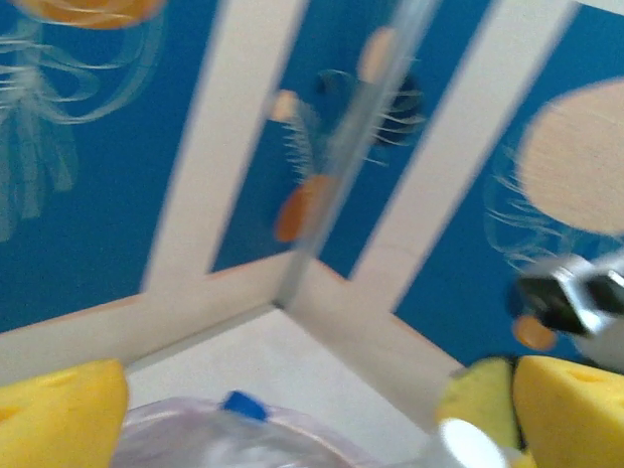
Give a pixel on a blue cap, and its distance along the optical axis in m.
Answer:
(242, 403), 0.247 m

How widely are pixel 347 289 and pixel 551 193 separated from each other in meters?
0.43

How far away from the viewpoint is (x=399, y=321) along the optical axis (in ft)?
2.68

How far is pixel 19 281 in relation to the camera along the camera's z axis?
0.42m

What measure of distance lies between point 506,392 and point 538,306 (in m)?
0.06

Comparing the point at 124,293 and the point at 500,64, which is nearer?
the point at 124,293

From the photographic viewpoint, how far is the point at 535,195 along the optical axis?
0.65m

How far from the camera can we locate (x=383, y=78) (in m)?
0.74

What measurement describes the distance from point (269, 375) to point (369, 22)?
635 millimetres

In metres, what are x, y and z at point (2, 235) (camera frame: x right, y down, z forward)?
(-0.298, 0.001, 0.377)

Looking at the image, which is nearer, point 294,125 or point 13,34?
point 13,34

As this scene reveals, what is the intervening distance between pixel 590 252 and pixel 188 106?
0.64m

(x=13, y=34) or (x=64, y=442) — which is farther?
(x=13, y=34)

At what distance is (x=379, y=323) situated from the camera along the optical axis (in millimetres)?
841

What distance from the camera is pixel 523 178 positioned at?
66.3 centimetres

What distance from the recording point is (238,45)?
1.547ft

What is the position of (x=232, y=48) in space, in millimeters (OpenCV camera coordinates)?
(-94, -221, 469)

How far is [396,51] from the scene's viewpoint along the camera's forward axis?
721mm
